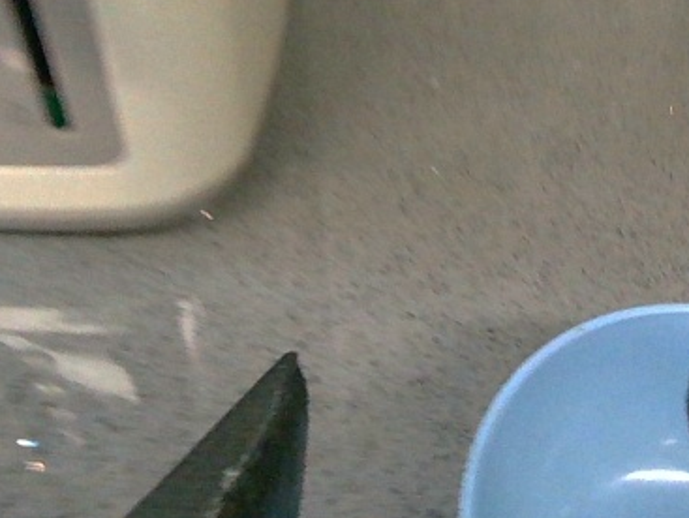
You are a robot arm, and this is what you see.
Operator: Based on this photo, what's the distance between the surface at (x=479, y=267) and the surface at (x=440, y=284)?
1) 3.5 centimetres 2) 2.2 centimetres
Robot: 2)
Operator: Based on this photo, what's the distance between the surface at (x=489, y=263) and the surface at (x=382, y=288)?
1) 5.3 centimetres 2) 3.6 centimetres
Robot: 1)
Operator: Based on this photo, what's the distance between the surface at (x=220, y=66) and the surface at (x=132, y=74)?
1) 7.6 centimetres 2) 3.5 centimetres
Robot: 2)
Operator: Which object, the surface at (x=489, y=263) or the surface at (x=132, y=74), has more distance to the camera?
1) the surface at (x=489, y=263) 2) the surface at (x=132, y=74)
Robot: 1)
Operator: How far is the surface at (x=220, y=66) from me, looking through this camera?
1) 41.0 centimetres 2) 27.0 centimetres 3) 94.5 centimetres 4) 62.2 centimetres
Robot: 2)
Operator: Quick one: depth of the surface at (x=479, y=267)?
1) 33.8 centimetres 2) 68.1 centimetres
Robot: 1)
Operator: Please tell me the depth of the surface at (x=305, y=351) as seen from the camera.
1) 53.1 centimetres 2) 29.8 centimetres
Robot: 2)
